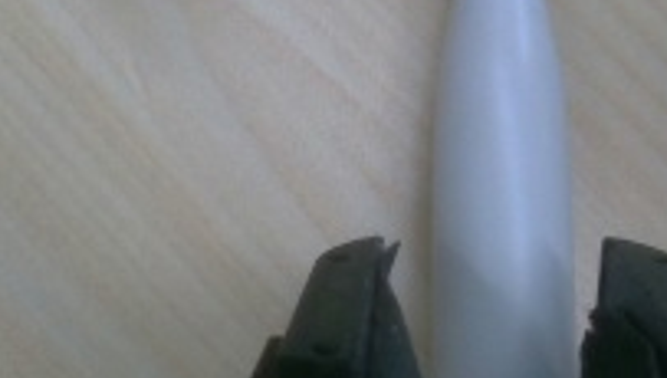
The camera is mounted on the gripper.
Tell me how far into the scene the white tapered stick at pixel (497, 261) sits, measured from the camera.
a: 10.0 cm b: 6.1 cm
=> a
Give me the range from the camera to the point at (225, 277).
a: 13.7 cm b: 3.1 cm c: 6.5 cm
=> a
From the camera, how far is the point at (655, 47)?
a: 14.5 cm b: 5.6 cm c: 9.0 cm
=> a
Tell me how far into the scene the point at (57, 323) sits, measured from the camera.
a: 29.3 cm b: 13.5 cm
=> b
In terms of distance to the camera, which is greater: the point at (320, 231) or the point at (553, 73)?
a: the point at (320, 231) b: the point at (553, 73)
=> a
